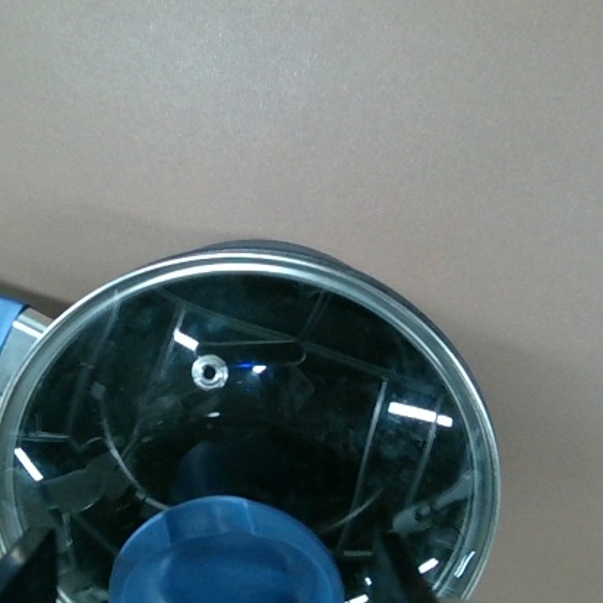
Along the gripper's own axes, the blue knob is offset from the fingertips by 0.1 inches right, 0.1 inches down and 0.6 inches back.
